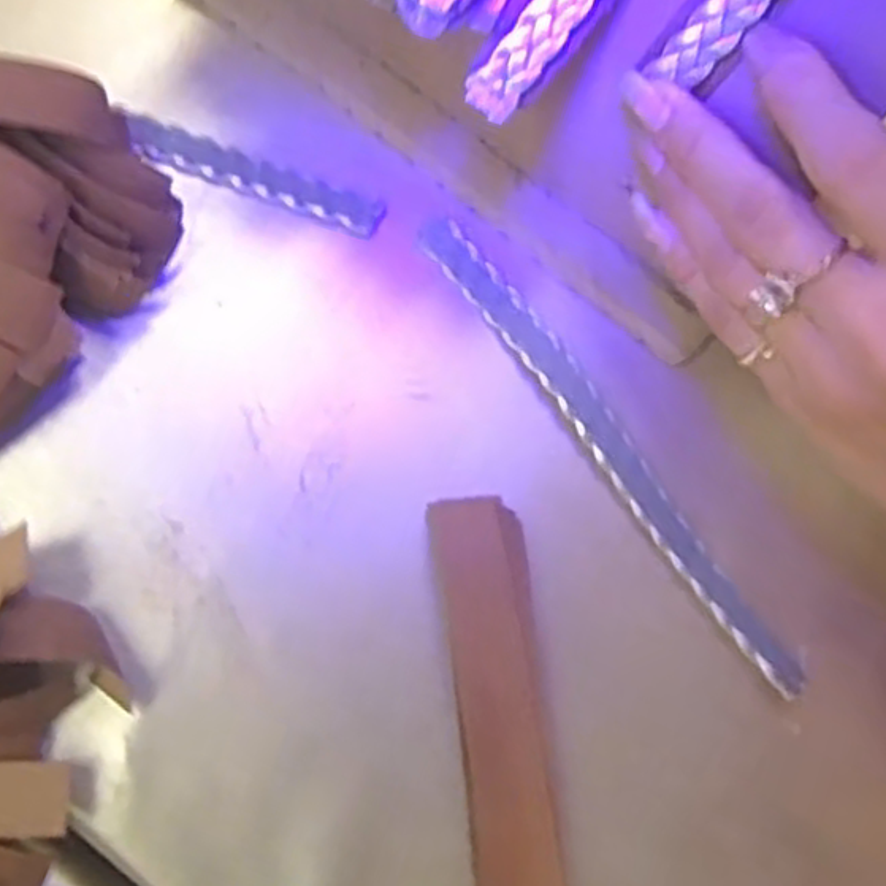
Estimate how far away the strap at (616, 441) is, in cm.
31.6
